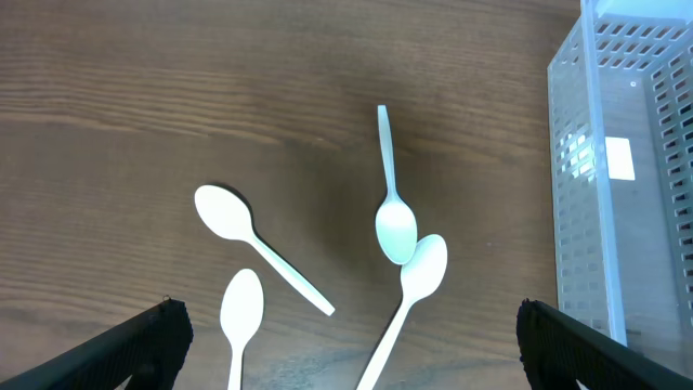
(1) Give me the side offset to the white spoon @ (x=244, y=298), measured from the fingertips. Use a full sentence.
Solution: The lateral move that lines the hand up with the white spoon @ (x=244, y=298) is 9.3 cm left.
(2) i need the depth for the white spoon @ (x=244, y=298)
Use a full sentence.
Solution: From the viewpoint of this photo, the white spoon @ (x=244, y=298) is 31.2 cm away.
